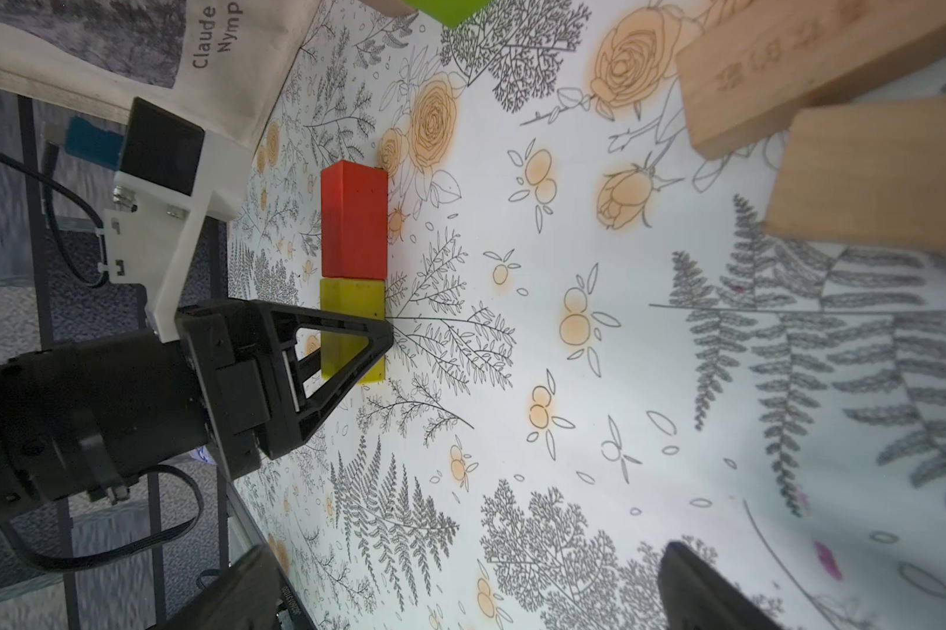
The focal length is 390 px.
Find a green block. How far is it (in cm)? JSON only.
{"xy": [458, 10], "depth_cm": 17.4}
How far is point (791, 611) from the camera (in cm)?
10.2
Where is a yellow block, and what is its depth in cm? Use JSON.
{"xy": [357, 298], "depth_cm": 23.0}
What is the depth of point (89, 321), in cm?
51.2
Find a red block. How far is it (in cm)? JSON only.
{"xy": [353, 185], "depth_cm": 22.0}
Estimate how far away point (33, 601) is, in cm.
50.3
